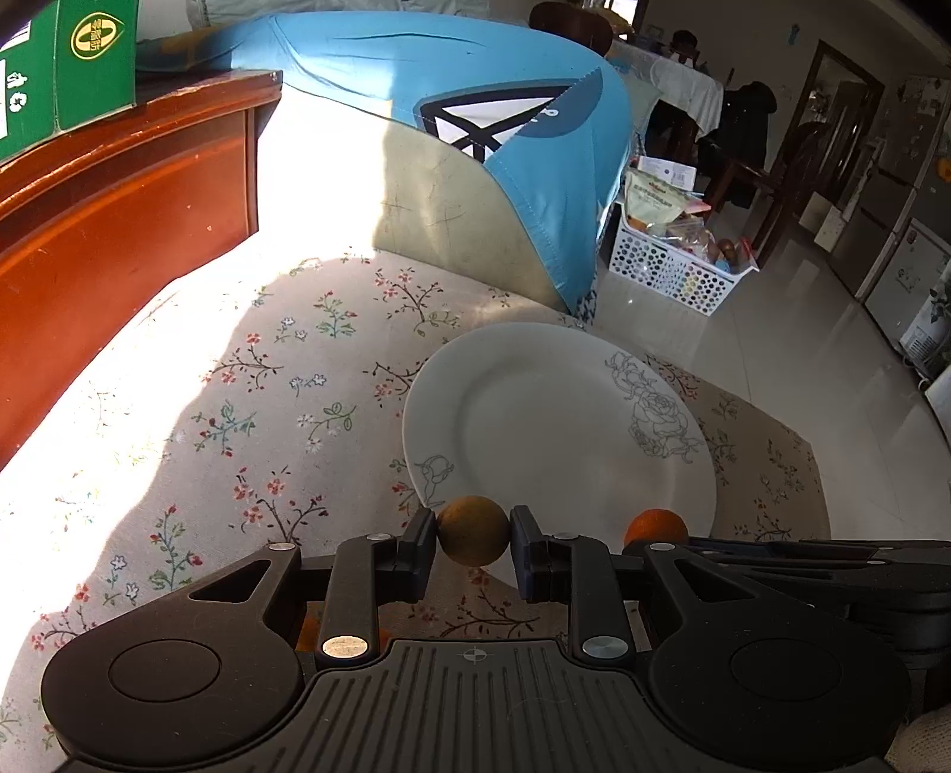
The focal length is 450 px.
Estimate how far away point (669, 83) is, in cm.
159.6
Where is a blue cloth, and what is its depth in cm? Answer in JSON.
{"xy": [381, 63], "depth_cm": 25.8}
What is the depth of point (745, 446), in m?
0.312
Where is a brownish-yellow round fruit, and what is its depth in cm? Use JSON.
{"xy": [474, 524], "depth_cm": 14.0}
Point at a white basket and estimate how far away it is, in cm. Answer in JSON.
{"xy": [642, 258], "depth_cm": 111.7}
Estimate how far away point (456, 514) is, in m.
0.141
